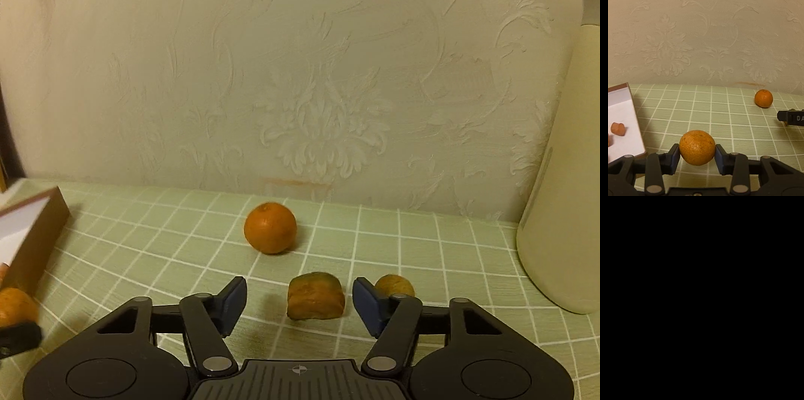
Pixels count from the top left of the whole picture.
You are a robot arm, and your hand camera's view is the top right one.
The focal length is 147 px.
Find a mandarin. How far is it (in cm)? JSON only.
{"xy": [697, 147], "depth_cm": 13.3}
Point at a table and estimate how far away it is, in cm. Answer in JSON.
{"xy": [721, 104], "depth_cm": 31.2}
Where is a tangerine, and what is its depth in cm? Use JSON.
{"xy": [763, 98], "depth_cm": 29.3}
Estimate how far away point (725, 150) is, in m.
0.22
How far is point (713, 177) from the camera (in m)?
0.18
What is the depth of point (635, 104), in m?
0.31
